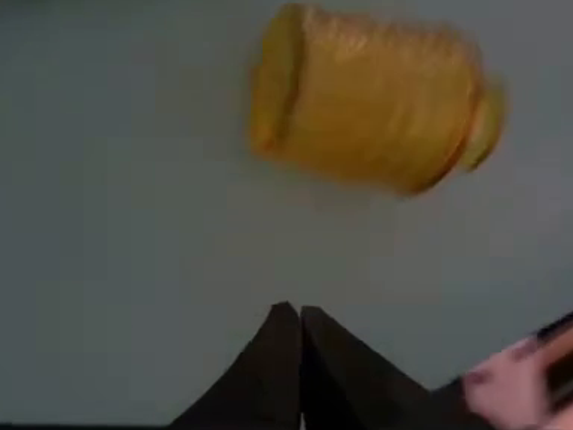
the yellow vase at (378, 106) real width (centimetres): 6.2
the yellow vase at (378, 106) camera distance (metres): 0.178
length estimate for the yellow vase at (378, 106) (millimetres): 105
